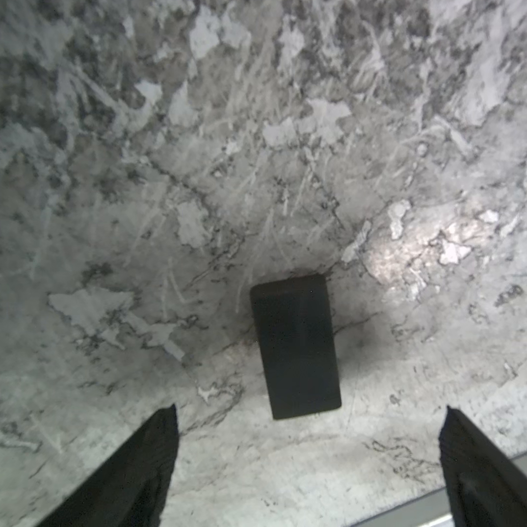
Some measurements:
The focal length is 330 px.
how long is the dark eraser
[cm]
4.4

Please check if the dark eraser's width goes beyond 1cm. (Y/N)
Y

